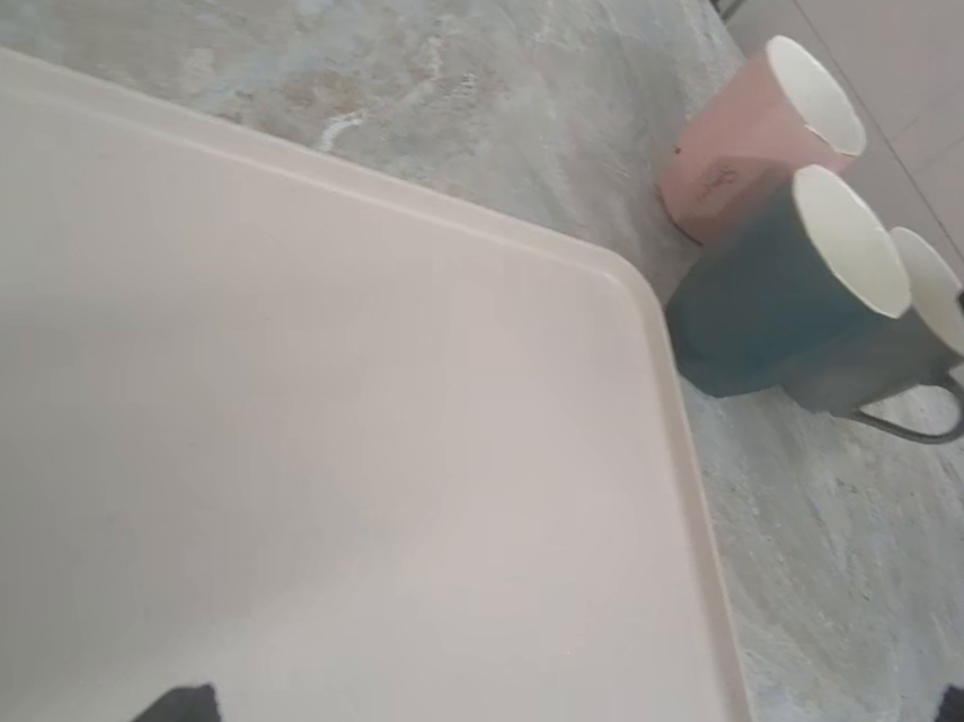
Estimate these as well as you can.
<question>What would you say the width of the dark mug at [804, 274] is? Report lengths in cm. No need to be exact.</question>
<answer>7cm</answer>
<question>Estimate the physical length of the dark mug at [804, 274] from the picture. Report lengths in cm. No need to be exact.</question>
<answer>13cm</answer>
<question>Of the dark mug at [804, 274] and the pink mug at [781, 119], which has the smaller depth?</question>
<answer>The dark mug</answer>
